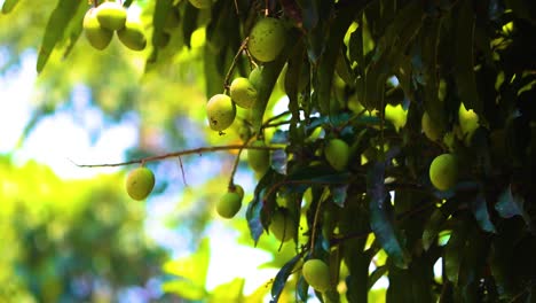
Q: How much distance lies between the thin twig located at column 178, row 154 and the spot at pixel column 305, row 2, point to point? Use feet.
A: ~1.7ft
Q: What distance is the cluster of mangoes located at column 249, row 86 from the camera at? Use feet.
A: I'd estimate 8.1ft.
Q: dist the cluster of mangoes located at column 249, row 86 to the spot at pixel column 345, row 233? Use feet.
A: It comes to 1.7ft.
